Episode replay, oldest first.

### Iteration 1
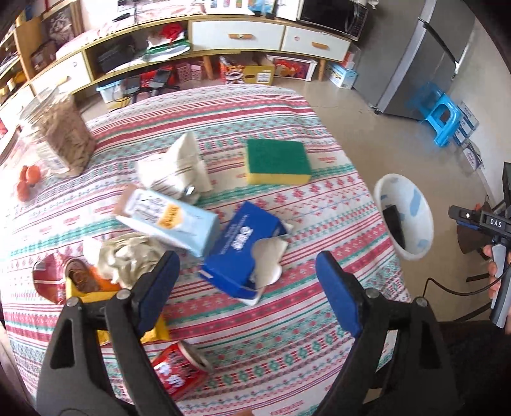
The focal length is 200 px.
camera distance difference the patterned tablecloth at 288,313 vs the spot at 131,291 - 4.8 in.
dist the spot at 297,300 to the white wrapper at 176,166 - 8.3 in.
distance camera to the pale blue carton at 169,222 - 7.5 in.
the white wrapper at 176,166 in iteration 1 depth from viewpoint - 8.7 in.

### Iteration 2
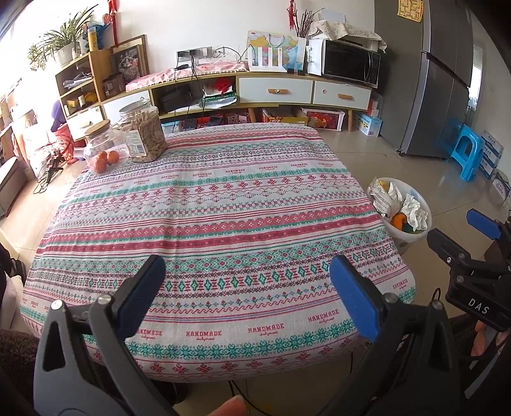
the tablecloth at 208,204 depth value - 13.5 in.
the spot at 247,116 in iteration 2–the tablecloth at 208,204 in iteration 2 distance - 42.4 in.
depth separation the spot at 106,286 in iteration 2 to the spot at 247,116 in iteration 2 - 40.4 in.
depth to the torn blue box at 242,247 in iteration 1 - 8.0 in.
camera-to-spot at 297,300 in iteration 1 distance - 7.8 in.
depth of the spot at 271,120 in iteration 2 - 44.8 in.
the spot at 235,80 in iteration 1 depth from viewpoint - 35.3 in.
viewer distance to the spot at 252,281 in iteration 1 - 7.7 in.
